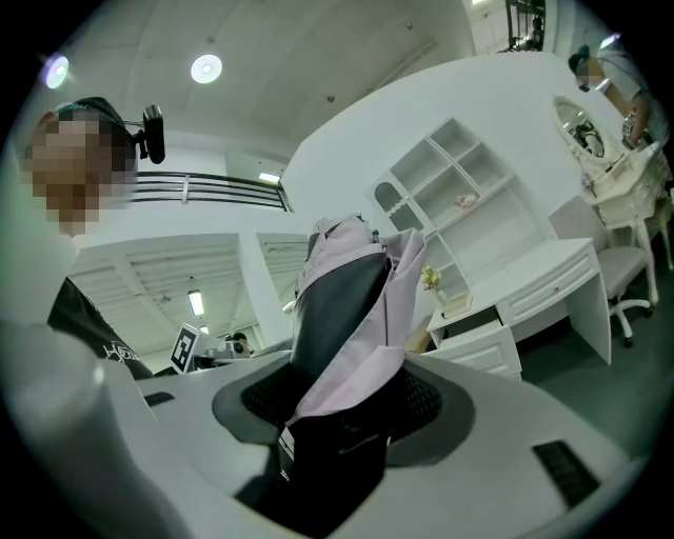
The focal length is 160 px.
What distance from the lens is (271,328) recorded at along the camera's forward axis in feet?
4.380

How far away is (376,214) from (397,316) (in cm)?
161.6

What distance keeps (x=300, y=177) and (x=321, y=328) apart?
266.1 cm

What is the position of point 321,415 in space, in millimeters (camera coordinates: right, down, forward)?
(-9, 77, 67)

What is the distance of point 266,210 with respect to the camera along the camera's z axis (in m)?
1.976

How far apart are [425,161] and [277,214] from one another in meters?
1.880

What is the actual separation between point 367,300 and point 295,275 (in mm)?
3629

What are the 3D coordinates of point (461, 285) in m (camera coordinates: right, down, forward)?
(1.040, 0.130, 1.138)

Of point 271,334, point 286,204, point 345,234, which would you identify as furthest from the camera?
point 286,204

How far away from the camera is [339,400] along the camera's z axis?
0.070 metres

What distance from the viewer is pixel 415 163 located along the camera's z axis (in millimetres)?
1173

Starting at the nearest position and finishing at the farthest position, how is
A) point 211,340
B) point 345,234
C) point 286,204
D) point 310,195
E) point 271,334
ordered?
1. point 345,234
2. point 211,340
3. point 271,334
4. point 310,195
5. point 286,204

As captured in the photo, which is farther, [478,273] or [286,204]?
[286,204]

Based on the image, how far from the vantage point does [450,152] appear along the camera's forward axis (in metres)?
0.958

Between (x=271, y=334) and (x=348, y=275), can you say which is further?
(x=271, y=334)

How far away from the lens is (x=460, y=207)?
926 mm

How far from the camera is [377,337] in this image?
0.267ft

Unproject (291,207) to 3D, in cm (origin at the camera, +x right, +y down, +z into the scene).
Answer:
(-77.9, -103.7, 247.0)

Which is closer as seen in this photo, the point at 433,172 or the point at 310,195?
the point at 433,172

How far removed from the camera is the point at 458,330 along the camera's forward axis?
84.8cm

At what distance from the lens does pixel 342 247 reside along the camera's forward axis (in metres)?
0.099

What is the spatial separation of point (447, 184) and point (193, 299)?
3.405m

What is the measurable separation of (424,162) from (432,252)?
2.701ft
